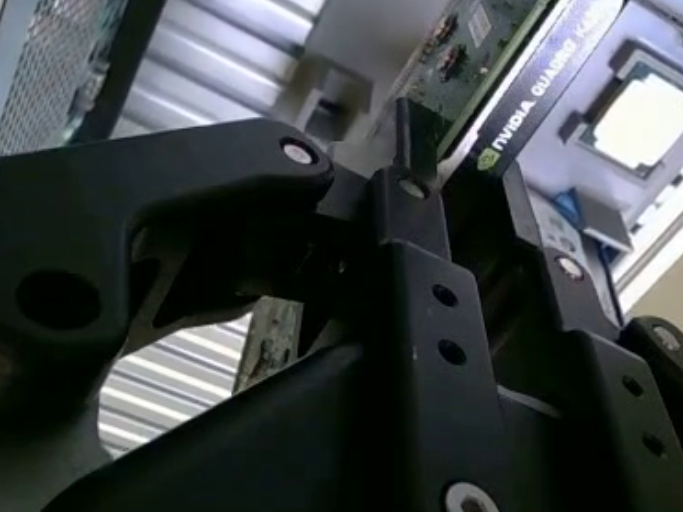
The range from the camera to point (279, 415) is seven centimetres.
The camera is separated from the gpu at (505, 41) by twelve centimetres.
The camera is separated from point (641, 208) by forty-one centimetres.
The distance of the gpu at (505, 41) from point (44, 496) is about ten centimetres.
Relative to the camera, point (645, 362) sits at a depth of ten centimetres.
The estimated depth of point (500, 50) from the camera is twelve centimetres.
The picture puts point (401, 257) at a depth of ten centimetres.
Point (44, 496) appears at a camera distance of seven centimetres.
